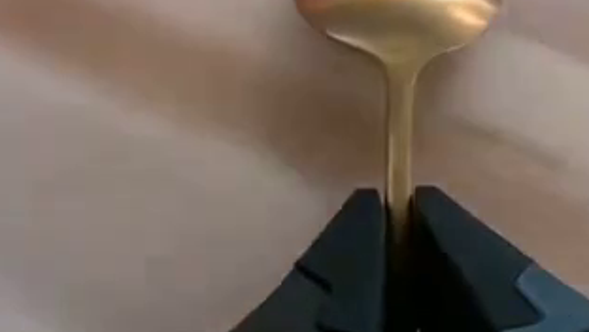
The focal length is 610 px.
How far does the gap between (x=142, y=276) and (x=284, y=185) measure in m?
0.031

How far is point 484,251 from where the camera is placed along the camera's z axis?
0.078m

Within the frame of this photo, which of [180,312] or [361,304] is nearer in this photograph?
[361,304]

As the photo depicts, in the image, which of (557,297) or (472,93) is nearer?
(557,297)

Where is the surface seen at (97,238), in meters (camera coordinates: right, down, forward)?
(-0.037, 0.013, 0.119)

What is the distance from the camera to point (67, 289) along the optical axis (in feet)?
0.385

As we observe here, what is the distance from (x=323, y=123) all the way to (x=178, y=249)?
0.120 feet

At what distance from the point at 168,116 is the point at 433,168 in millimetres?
53

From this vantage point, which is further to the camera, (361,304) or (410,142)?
(410,142)

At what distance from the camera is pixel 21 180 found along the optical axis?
12.2 cm

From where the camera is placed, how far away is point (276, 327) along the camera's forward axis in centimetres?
6.3

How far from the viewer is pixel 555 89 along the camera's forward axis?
121 millimetres

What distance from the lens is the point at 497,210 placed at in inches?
4.60

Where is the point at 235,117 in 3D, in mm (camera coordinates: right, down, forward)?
(-12, -10, 123)

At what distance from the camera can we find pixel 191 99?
0.124 m

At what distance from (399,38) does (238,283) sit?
0.181ft

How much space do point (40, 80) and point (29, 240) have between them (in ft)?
0.105

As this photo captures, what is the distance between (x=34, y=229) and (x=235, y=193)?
3.8cm

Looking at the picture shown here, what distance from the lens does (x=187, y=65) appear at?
0.126m

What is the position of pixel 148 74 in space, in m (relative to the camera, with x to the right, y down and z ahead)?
(-0.029, -0.019, 0.126)

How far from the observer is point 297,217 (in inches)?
4.66
